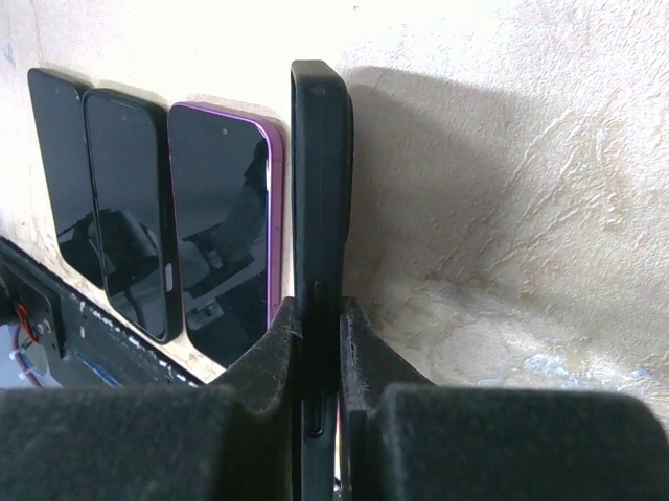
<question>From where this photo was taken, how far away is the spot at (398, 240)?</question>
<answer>17.5 centimeters</answer>
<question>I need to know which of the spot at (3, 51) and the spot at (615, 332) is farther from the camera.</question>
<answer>the spot at (3, 51)</answer>
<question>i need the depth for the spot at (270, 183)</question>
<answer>19.3 centimeters</answer>
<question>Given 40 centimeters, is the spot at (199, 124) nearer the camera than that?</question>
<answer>yep</answer>
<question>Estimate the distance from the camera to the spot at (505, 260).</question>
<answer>15.2 centimeters</answer>
